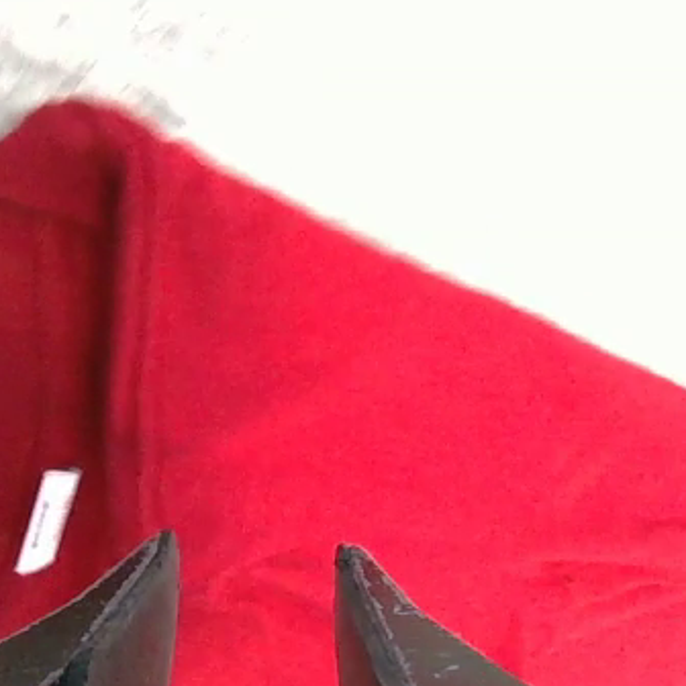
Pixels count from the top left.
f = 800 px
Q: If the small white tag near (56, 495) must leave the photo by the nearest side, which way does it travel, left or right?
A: Left.
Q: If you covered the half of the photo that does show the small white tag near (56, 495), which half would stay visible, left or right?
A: Right.
